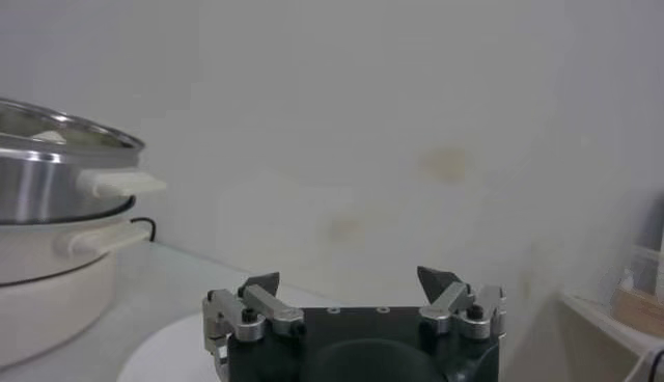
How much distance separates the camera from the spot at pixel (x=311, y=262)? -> 670 millimetres
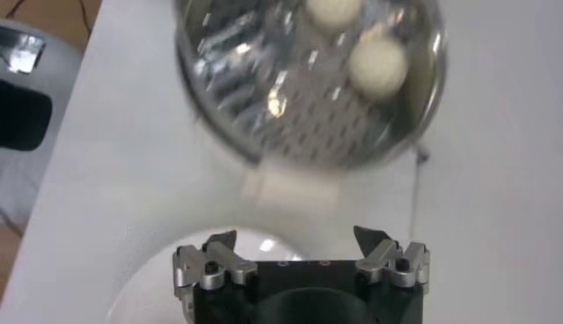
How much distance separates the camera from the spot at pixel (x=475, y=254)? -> 453 millimetres
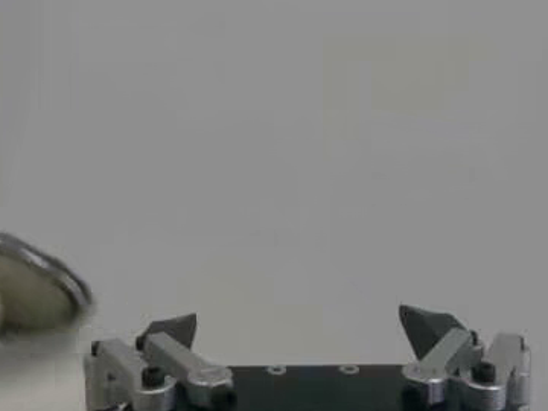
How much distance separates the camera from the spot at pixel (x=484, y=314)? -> 483 millimetres
